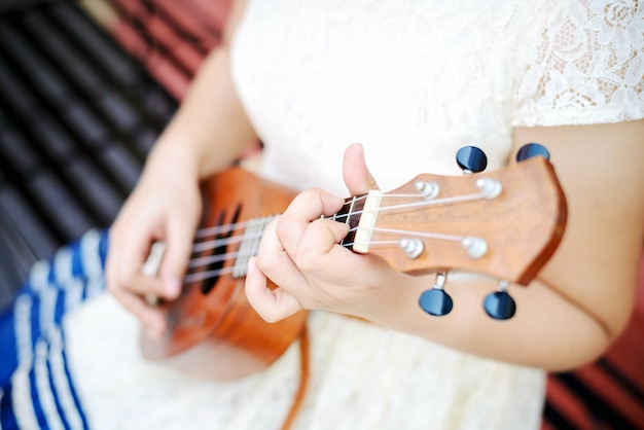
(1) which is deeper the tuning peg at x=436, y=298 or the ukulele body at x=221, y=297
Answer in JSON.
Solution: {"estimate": "ukulele body"}
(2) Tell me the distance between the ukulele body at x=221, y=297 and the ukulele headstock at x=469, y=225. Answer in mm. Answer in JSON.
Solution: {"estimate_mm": 322}
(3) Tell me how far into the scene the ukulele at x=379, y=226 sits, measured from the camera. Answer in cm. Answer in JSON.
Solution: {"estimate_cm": 56.8}
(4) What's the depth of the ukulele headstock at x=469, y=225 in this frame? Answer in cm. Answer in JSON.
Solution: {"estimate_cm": 52.3}
